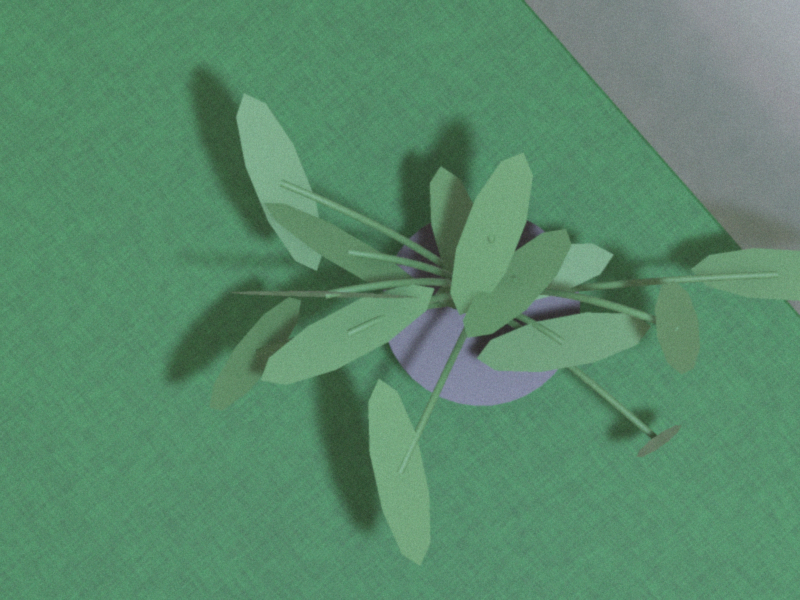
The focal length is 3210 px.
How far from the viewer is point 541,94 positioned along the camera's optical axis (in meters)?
2.037

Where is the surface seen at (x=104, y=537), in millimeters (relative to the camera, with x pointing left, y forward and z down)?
(185, 2011, 149)

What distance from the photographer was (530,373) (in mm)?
1914

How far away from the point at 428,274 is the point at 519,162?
1.024ft

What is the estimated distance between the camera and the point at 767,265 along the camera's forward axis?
5.895ft

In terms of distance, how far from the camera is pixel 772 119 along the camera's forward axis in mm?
2128

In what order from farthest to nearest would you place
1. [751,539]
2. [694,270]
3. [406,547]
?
[751,539] → [694,270] → [406,547]

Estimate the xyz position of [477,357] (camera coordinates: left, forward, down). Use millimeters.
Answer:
(-46, 1915, 34)

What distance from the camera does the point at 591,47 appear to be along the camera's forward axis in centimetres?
251.1

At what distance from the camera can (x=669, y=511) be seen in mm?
2013

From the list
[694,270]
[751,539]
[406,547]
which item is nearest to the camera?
[406,547]

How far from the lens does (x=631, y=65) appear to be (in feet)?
7.943

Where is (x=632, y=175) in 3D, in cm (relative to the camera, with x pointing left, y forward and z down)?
(-14.7, 203.2, -7.9)

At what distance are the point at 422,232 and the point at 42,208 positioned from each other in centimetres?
26.4

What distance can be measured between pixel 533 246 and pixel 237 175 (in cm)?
39.1

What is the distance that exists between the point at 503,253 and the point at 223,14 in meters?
0.460

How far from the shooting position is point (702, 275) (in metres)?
1.795

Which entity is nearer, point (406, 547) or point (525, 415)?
point (406, 547)

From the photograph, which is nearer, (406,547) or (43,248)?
(406,547)

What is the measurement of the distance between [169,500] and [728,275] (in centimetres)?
41.9

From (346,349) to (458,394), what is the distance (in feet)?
0.889

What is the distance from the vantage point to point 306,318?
2024mm
